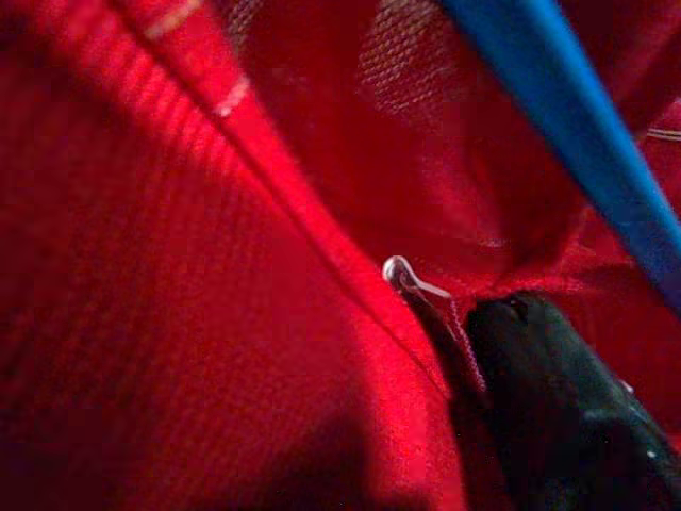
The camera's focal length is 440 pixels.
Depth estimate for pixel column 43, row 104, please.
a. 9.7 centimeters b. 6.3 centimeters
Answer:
b
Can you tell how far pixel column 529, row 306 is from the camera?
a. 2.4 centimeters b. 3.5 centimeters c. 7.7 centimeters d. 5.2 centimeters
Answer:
c
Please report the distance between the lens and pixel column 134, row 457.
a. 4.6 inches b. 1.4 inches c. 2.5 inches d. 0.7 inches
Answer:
c
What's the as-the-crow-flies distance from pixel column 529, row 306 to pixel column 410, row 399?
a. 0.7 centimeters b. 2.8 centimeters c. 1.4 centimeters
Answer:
b
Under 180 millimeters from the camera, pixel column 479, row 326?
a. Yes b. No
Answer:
a
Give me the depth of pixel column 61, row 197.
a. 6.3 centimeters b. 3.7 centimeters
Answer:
a
